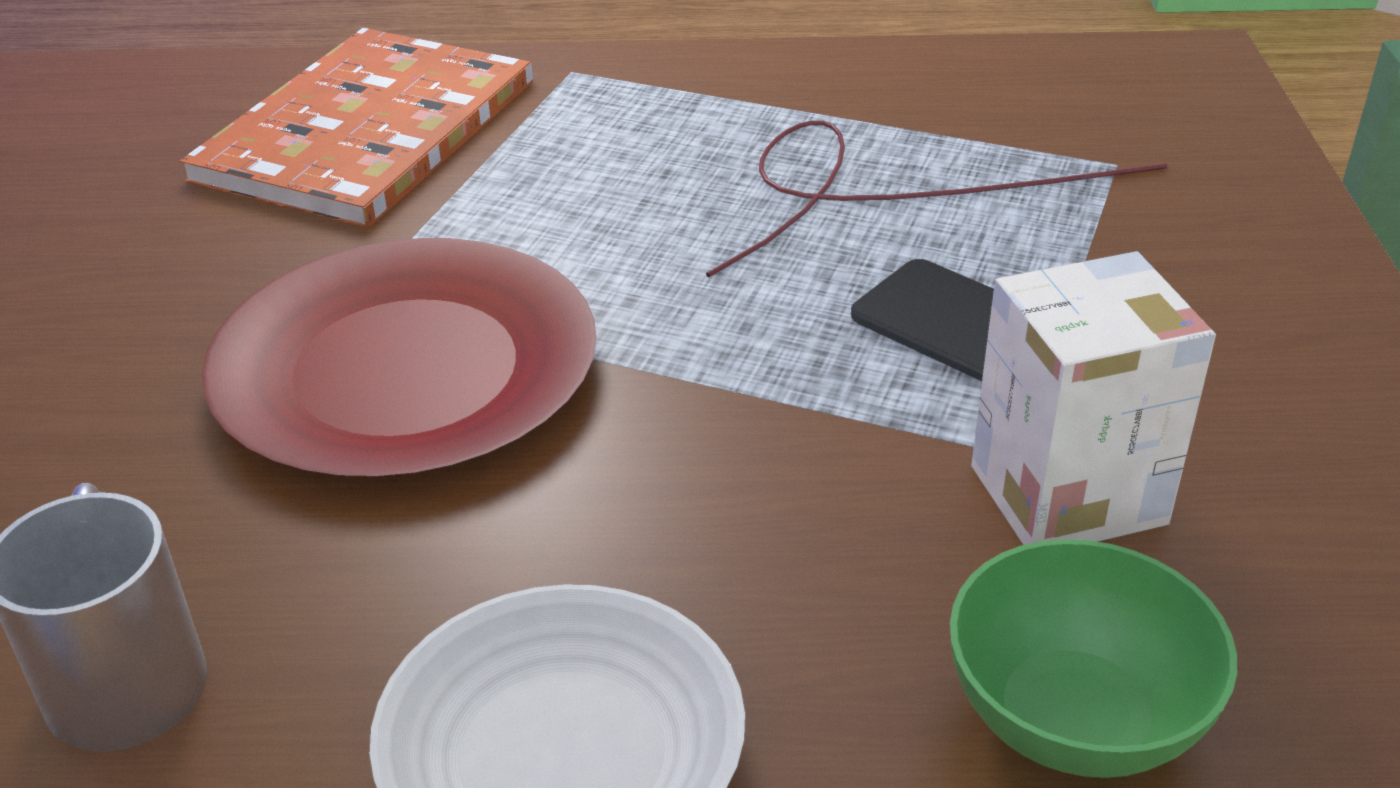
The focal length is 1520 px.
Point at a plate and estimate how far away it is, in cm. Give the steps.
Pixel: (399, 356)
Opposite edges: (202, 375), (596, 338)
Size in the image = √((596 - 202)² + (375 - 338)²) = 396 px
True size ≈ 22.0 cm
Depth = focal length · true size / size in the image = 1520 · 22.0 / 396 = 84.4 cm
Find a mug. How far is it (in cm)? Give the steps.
Pixel: (109, 642)
Opposite edges: (56, 500), (137, 744)
Size in the image = √((137 - 56)² + (744 - 500)²) = 257 px
True size ≈ 11.3 cm
Depth = focal length · true size / size in the image = 1520 · 11.3 / 257 = 66.8 cm
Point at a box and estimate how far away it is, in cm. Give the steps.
Pixel: (1088, 398)
Opposite edges: (982, 385), (1196, 412)
Size in the image = √((1196 - 982)² + (412 - 385)²) = 216 px
True size ≈ 10.2 cm
Depth = focal length · true size / size in the image = 1520 · 10.2 / 216 = 71.8 cm
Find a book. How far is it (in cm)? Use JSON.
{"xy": [359, 126], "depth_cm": 106.6}
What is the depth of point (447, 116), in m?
1.07
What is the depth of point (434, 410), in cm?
84.2
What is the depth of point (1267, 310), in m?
0.91
